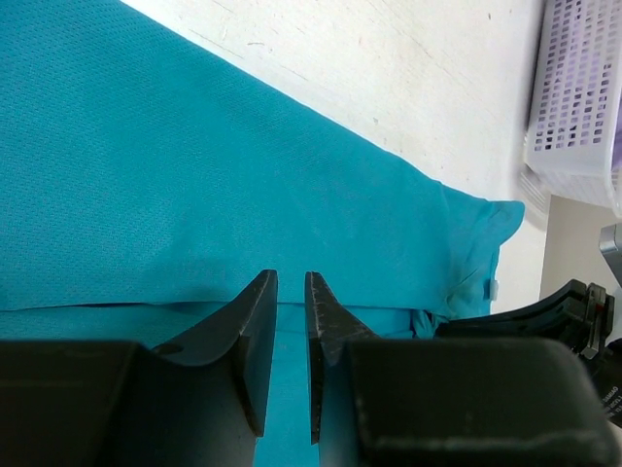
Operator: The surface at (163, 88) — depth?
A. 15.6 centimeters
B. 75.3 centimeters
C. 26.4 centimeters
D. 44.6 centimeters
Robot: A.
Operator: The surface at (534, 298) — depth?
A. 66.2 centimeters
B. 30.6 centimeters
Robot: A.
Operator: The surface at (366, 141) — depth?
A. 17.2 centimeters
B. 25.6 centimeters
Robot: B.
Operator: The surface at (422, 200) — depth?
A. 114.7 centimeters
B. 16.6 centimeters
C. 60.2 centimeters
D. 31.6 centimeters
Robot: D.
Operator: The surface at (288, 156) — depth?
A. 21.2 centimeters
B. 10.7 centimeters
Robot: A.
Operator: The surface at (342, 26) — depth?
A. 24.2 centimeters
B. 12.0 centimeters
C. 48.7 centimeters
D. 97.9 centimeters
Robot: A.
